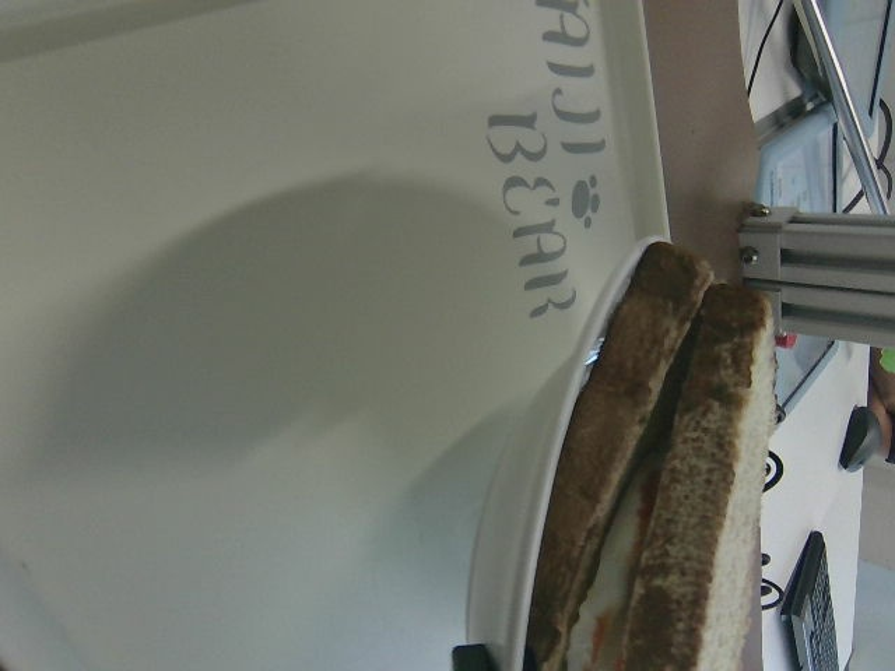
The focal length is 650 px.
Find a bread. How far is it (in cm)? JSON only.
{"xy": [613, 415], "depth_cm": 14.6}
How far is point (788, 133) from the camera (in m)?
0.62
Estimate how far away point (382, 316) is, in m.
0.20
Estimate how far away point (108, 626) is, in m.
0.15
